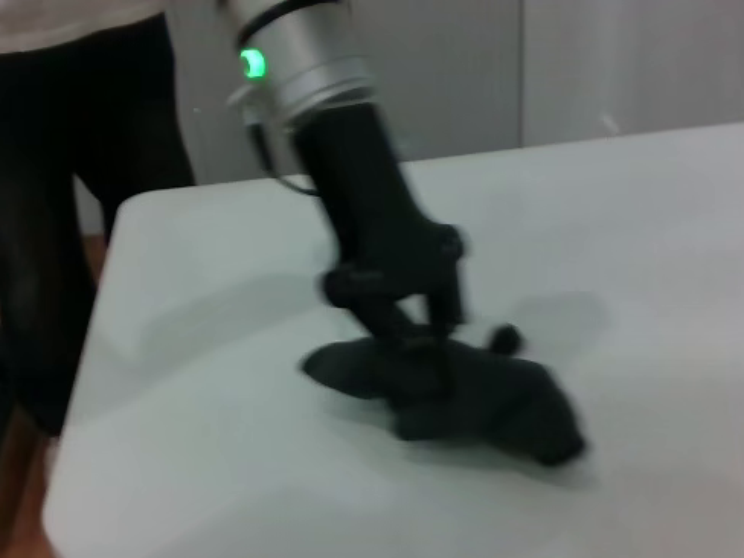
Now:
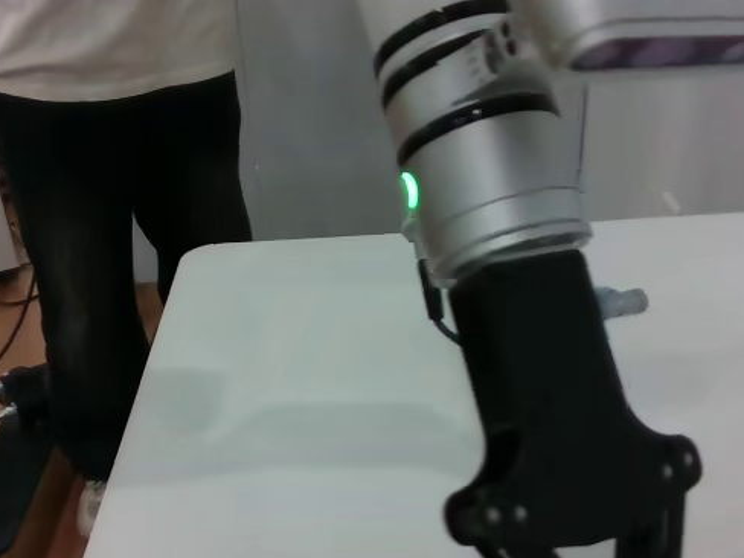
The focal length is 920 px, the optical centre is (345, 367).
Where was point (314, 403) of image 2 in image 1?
[263, 338]
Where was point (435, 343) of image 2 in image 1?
hidden
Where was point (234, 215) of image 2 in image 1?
[176, 164]
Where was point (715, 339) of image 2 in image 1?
[644, 252]
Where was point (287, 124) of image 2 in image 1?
[224, 64]
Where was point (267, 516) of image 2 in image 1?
[223, 447]
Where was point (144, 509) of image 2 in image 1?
[103, 450]
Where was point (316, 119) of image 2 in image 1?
hidden
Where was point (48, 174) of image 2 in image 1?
out of view
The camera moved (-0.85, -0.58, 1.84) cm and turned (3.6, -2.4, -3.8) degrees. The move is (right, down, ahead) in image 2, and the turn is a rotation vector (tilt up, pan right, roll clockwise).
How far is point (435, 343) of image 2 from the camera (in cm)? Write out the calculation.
Same point in image 1: hidden, so can't triangulate
Depth ≈ 59.7 cm
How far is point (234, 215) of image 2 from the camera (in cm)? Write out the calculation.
Same point in image 1: (176, 164)
Lens distortion: small
Without the rotation = (176, 164) rotated by (-3.6, 2.4, 3.8) degrees = (229, 216)
Disparity in x = 229 − 234 = -5 px, too small to triangulate
Depth ≈ 138.0 cm
